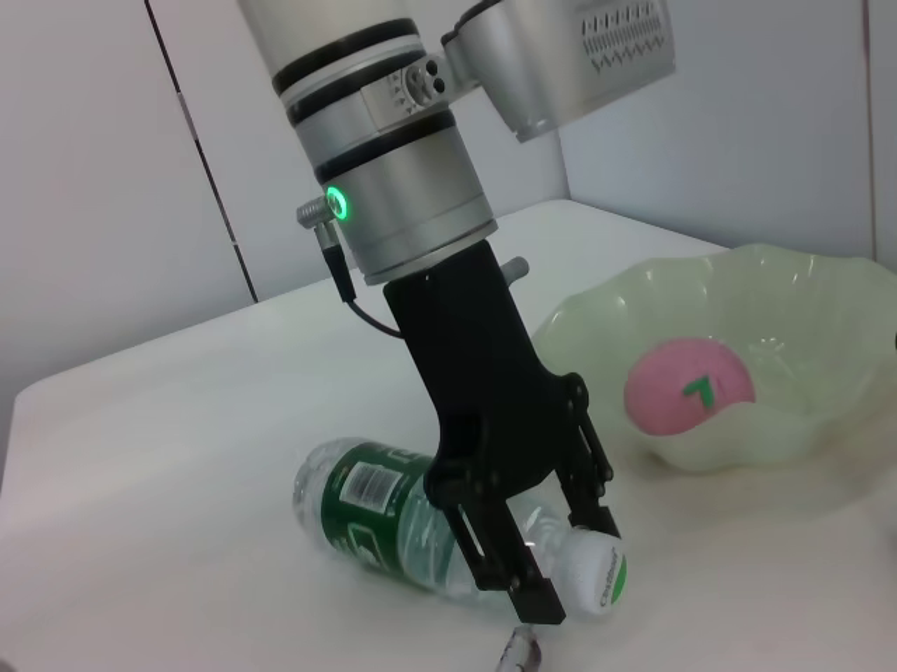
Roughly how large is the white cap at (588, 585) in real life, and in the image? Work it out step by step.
Actual size ≈ 3.6 cm
Edge pixels: (581, 616), (600, 533)
Size in pixels = √((600 - 581)² + (616 - 533)²) = 85 px
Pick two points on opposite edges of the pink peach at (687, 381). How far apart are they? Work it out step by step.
Actual size ≈ 6.5 cm
Edge pixels: (625, 409), (739, 358)
Size in pixels = √((739 - 625)² + (409 - 358)²) = 125 px
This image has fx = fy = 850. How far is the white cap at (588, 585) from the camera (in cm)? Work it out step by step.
Distance from the camera = focal length × actual size / size in pixels = 850 × 3.6 / 85 = 36.0 cm
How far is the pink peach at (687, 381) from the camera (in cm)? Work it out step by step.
Distance from the camera = focal length × actual size / size in pixels = 850 × 6.5 / 125 = 44.2 cm
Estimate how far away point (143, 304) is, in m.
0.856
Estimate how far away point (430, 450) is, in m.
0.538
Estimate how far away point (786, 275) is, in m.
0.541
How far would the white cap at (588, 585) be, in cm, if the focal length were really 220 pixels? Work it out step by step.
Distance from the camera = focal length × actual size / size in pixels = 220 × 3.6 / 85 = 9.3 cm
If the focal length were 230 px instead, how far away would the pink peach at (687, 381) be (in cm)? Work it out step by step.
Distance from the camera = focal length × actual size / size in pixels = 230 × 6.5 / 125 = 12.0 cm
